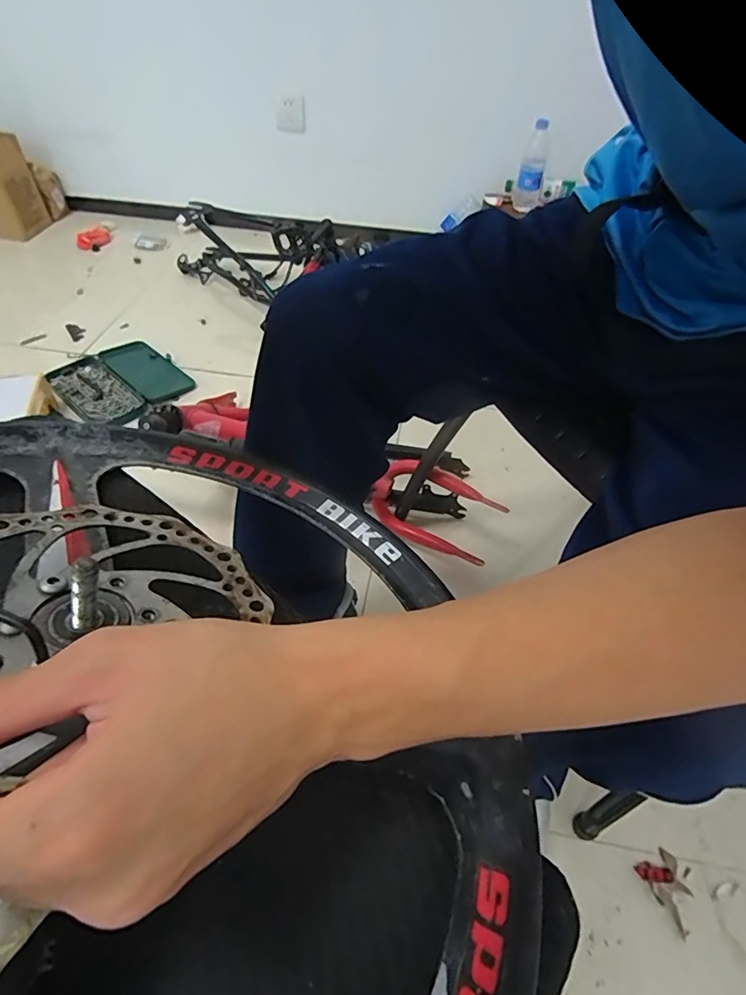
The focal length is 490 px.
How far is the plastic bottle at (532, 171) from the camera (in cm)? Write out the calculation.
Opposite edges: (545, 117), (521, 213)
Actual size ≈ 27.3 cm
Size in pixels = √((545 - 521)² + (213 - 117)²) = 99 px
Depth = focal length × actual size / size in pixels = 490 × 27.3 / 99 = 135.1 cm
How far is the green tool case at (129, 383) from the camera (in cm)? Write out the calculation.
Opposite edges: (45, 375), (194, 387)
Actual size ≈ 34.7 cm
Size in pixels = √((194 - 45)² + (387 - 375)²) = 149 px
Depth = focal length × actual size / size in pixels = 490 × 34.7 / 149 = 114.1 cm
